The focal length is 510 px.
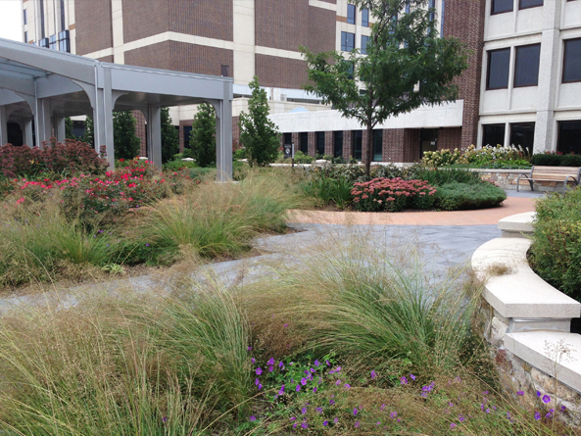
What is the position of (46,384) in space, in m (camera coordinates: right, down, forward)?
(-1.19, 0.81, 2.50)

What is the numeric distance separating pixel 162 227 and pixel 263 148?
15217 millimetres

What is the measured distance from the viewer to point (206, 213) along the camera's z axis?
655 cm

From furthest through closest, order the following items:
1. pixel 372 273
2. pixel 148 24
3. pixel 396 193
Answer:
1. pixel 148 24
2. pixel 396 193
3. pixel 372 273

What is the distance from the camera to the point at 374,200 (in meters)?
10.9

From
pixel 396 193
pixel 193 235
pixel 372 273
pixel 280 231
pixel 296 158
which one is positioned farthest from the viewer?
pixel 296 158

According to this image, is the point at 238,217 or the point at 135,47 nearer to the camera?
the point at 238,217

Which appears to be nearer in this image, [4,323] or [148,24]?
[4,323]

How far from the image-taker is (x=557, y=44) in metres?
21.3

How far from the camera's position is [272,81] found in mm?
43513

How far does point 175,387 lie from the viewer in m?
2.68

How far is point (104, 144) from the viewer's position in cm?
1420

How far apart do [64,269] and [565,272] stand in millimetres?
4355

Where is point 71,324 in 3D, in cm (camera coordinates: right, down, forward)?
(-115, 56, 270)

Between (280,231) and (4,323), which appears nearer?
(4,323)

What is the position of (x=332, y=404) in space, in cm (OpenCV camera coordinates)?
(21, 94, 257)

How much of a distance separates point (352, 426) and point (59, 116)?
82.2 feet

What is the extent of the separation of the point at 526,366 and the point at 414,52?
447 inches

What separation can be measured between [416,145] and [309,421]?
1067 inches

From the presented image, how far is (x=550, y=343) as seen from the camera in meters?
2.70

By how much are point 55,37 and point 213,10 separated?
21.0 metres

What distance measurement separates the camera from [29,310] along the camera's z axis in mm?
3073

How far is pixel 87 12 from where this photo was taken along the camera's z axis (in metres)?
44.7
